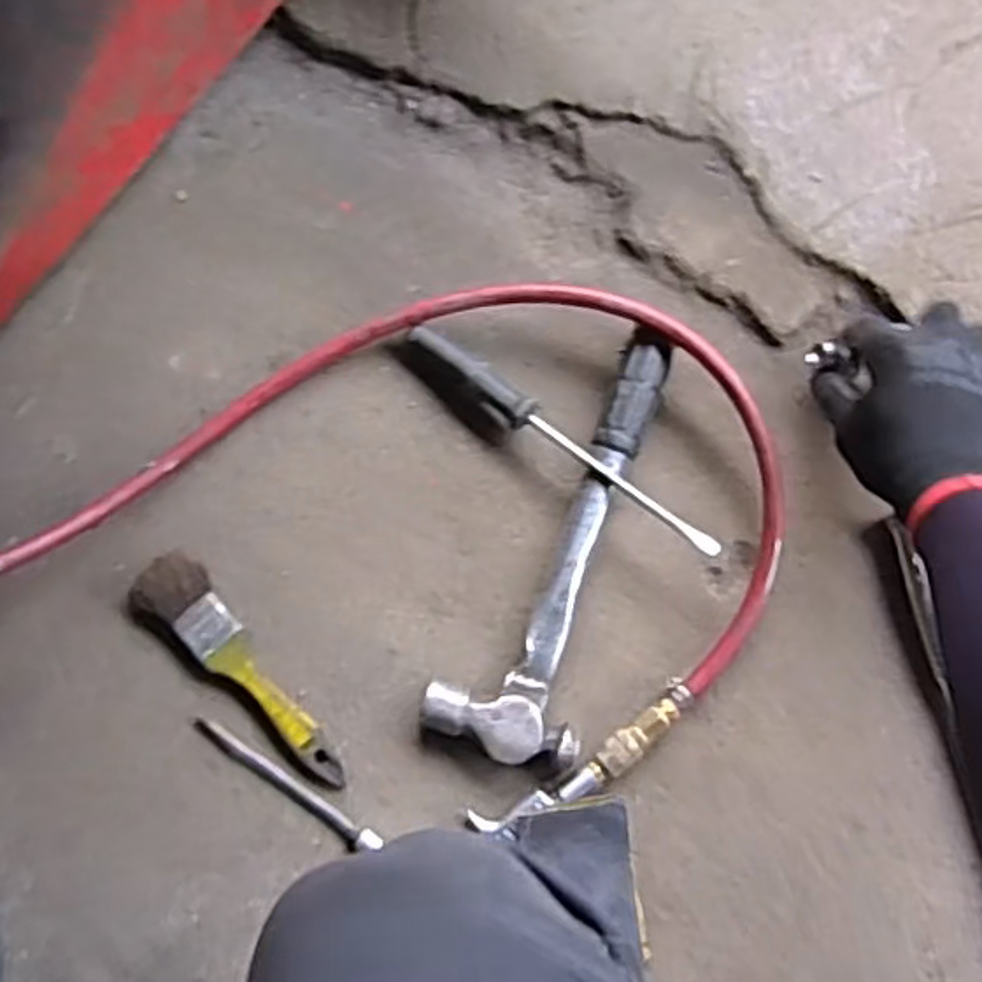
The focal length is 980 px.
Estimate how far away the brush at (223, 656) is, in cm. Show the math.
Edges: (131, 585), (345, 779)
Physical size across the line of sight ≈ 18.5 cm
Size in the image = sqrt((345 - 131)^2 + (779 - 585)^2) = 289 px
Depth = focal length * physical size / size in the image = 980 * 18.5 / 289 = 62.7 cm
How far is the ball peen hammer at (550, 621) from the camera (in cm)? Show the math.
Edges: (634, 336), (528, 763)
Physical size across the line of sight ≈ 28.4 cm
Size in the image = sqrt((634 - 528)^2 + (763 - 336)^2) = 440 px
Depth = focal length * physical size / size in the image = 980 * 28.4 / 440 = 63.3 cm
